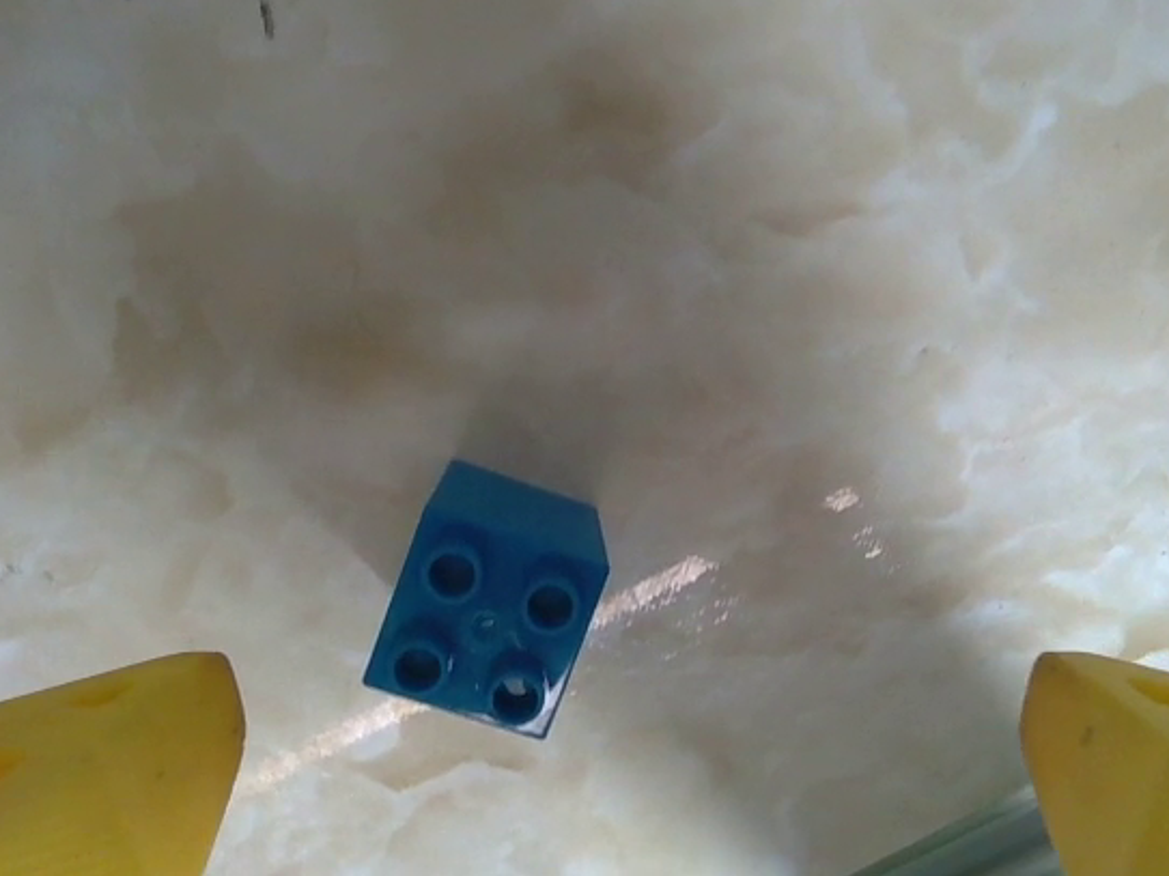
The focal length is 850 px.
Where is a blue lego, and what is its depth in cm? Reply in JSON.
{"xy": [506, 567], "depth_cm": 13.6}
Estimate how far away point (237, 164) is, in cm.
16.1
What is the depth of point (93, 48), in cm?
15.7
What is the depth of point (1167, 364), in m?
0.184
